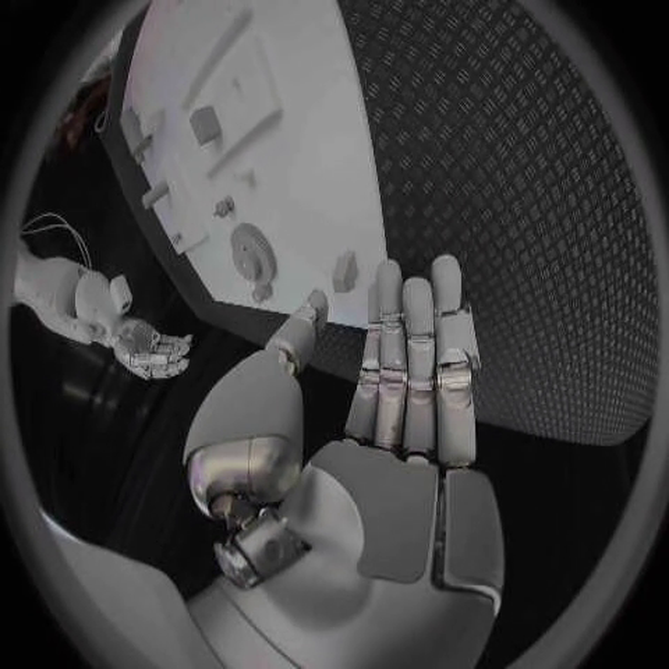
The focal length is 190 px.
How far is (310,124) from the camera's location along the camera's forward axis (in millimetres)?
92

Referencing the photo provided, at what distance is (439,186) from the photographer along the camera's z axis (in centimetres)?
8.9

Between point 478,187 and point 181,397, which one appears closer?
point 478,187

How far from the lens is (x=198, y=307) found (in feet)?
1.513

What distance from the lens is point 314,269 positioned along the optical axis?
17.4 centimetres

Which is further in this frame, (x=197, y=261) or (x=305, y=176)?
(x=197, y=261)

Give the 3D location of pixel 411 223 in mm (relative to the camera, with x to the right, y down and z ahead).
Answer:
(51, -60, 114)

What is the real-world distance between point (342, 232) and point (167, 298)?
4.174ft

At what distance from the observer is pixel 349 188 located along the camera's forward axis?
0.113 m

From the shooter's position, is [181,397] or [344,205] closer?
[344,205]

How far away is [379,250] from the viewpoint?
13.5 centimetres

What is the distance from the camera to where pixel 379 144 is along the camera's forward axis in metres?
0.089

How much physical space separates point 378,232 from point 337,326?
0.379ft

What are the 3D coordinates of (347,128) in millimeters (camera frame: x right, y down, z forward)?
(7, -99, 88)

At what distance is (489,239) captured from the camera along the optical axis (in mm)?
91

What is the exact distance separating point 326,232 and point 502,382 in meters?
0.210

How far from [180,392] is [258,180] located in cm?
131.2

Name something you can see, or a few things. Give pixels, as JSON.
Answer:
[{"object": "table", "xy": [530, 209]}]
